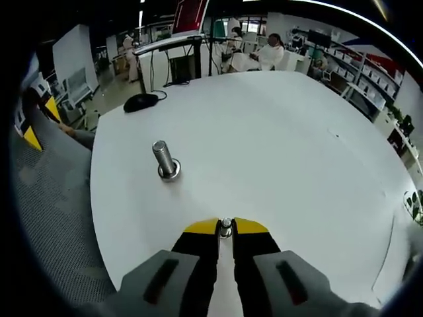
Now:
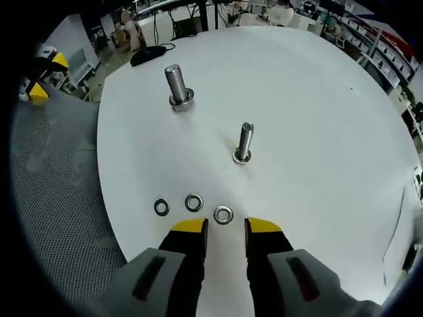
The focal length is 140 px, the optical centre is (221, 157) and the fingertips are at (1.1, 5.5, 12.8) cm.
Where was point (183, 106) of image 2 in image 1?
[171, 179]
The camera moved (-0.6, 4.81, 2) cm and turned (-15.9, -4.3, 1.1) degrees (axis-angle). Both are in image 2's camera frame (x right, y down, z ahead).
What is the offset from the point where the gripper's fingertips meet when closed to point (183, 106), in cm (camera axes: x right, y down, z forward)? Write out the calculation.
Same point in image 1: (171, 179)
Lens distortion: too large to triangulate
Estimated depth ≈ 17.8 cm
Right of the camera ≈ -5.2 cm
Down from the camera ≈ -6.9 cm
Offset = (right, down, depth) − fingertips = (-5.2, -6.9, 17.8) − (1.1, 5.5, 12.8) = (-6.3, -12.4, 5.0) cm
Would the fingertips close on that exact spot? no
